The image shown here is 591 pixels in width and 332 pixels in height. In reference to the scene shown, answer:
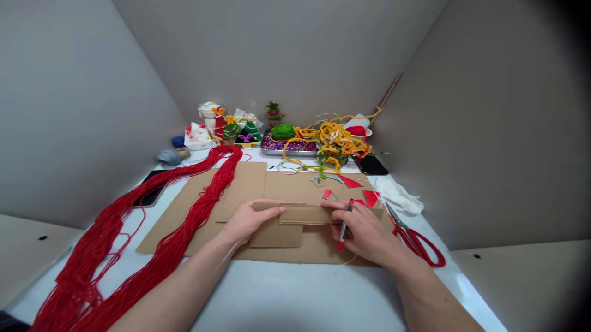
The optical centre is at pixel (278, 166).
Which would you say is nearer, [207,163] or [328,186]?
[328,186]

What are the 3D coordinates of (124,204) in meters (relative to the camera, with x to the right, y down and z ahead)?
(-0.367, 0.121, 0.343)

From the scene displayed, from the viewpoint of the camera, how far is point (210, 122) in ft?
1.73

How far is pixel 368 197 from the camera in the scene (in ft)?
1.24

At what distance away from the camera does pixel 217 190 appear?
0.37m

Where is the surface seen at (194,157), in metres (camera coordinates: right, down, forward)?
(-0.295, -0.042, 0.511)

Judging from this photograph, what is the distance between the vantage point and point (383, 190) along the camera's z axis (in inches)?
15.78

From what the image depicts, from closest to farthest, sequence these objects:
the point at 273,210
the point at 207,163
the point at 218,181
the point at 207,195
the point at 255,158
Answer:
the point at 273,210 < the point at 207,195 < the point at 218,181 < the point at 207,163 < the point at 255,158

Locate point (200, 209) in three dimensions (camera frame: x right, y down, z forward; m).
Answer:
(-0.175, 0.131, 0.323)

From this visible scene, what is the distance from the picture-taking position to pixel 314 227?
31.1cm

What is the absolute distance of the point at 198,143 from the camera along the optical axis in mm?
523

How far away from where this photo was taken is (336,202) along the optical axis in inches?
10.41

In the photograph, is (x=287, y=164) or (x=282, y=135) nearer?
(x=287, y=164)

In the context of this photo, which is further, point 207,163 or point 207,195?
point 207,163

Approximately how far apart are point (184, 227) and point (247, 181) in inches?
7.65

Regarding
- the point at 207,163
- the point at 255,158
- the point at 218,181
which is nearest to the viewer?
the point at 218,181

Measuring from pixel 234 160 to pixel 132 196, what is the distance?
27.7 cm

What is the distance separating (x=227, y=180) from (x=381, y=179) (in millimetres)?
457

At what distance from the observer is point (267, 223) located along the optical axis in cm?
27.6

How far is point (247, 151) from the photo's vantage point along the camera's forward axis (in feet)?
1.78

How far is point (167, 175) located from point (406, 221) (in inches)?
25.02

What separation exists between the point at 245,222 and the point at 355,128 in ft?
1.74

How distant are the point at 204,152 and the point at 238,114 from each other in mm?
227
